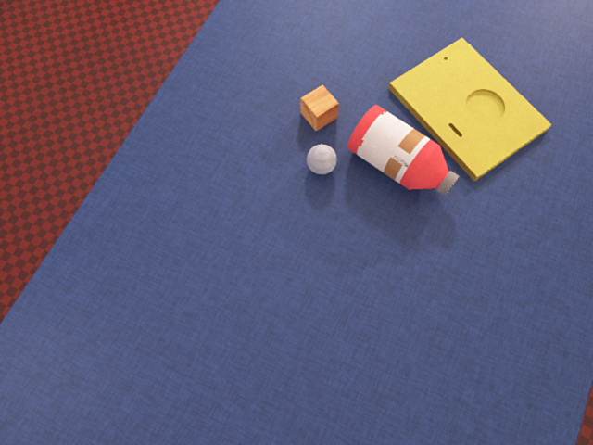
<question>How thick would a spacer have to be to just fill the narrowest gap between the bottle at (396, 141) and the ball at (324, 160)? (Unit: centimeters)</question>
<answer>Around 2 centimetres.</answer>
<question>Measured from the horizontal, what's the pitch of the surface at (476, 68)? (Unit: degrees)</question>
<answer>Around 0 deg.</answer>
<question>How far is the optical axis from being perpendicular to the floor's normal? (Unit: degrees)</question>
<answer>Around 69 deg.</answer>
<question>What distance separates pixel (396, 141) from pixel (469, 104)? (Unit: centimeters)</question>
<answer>Around 16 centimetres.</answer>
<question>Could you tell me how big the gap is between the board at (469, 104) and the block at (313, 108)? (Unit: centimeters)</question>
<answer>Around 9 centimetres.</answer>
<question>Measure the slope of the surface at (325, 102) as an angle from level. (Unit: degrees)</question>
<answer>Around 0 deg.</answer>
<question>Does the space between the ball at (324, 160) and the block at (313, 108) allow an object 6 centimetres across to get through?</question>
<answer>No.</answer>
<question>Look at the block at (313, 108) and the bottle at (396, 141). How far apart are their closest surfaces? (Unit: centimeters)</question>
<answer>Around 5 centimetres.</answer>
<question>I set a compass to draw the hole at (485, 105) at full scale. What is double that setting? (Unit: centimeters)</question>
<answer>Around 5 centimetres.</answer>
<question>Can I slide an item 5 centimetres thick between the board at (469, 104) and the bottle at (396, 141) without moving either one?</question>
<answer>No.</answer>
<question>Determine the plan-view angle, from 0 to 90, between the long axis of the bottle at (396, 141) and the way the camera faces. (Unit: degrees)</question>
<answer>Around 51 deg.</answer>
